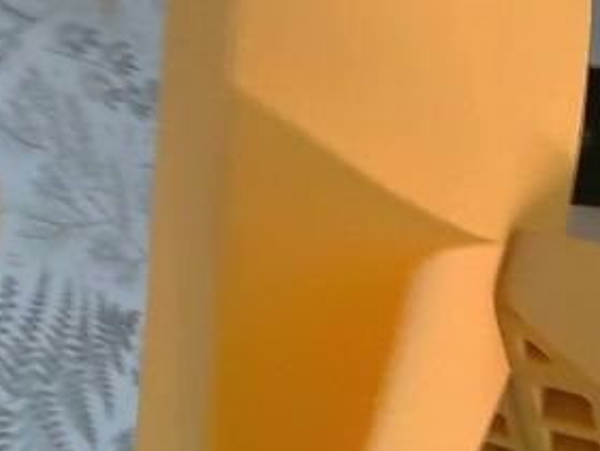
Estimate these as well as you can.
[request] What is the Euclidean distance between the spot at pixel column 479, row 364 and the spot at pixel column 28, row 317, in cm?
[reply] 26.0 centimeters
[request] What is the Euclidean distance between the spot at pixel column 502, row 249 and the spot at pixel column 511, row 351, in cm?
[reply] 1.9 centimeters
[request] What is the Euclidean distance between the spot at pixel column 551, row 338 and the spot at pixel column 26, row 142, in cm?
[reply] 26.7 centimeters
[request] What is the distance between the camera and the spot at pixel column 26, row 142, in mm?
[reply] 354 millimeters
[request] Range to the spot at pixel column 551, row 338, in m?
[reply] 0.145 meters
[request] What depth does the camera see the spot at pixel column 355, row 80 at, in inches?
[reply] 4.7 inches
